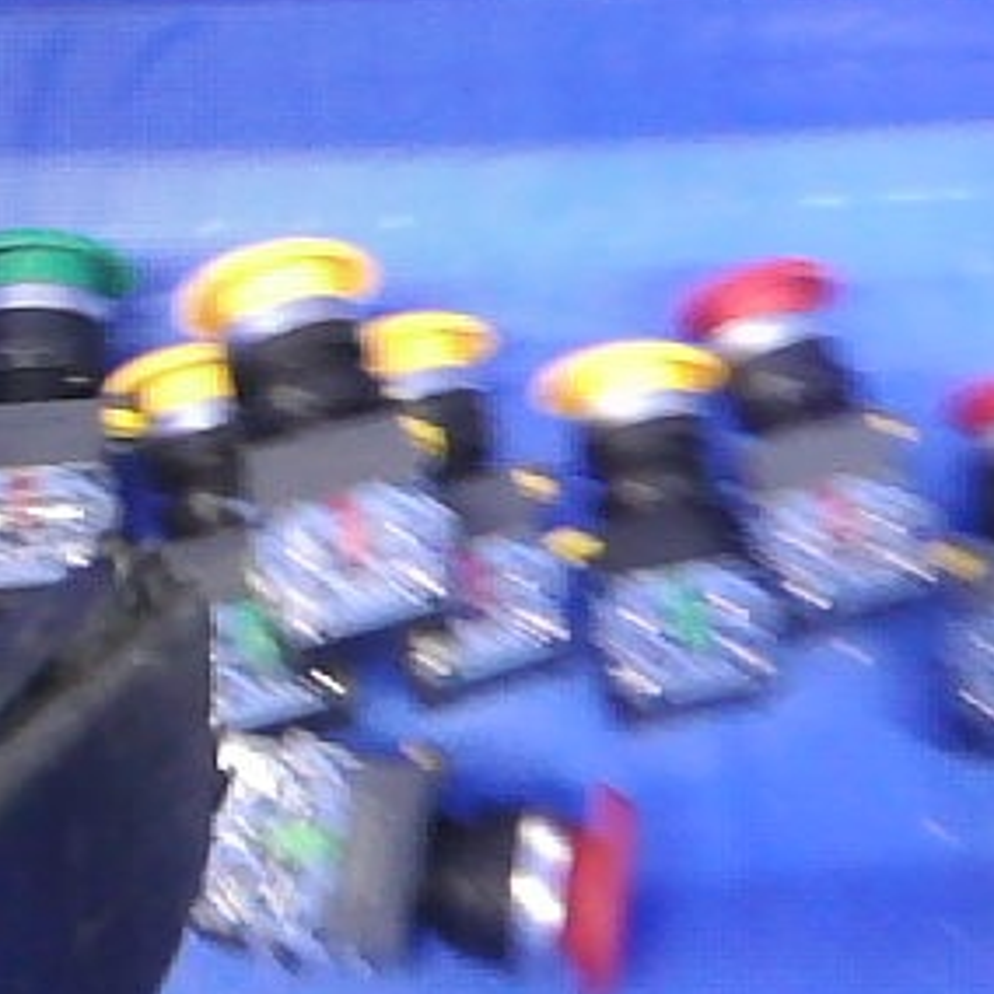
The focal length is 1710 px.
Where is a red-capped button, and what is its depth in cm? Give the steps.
Position in the image: (785, 285)
Edges: (682, 316), (830, 273)
Size in pixels = sqrt((830 - 682)^2 + (316 - 273)^2) = 154 px
Actual size: about 3.4 cm
Depth = focal length * actual size / size in pixels = 1710 * 3.4 / 154 = 37.8 cm
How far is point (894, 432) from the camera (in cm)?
36.4
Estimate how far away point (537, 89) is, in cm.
43.0
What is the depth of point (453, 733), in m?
0.352
